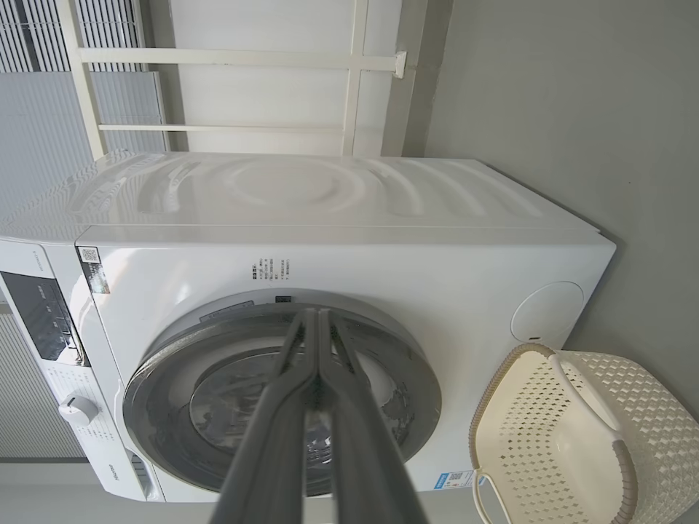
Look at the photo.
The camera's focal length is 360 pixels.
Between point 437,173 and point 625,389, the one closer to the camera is point 625,389.
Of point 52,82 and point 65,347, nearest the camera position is point 65,347.
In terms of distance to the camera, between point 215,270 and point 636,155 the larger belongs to point 636,155.
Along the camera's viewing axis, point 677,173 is 42.3 centimetres out.
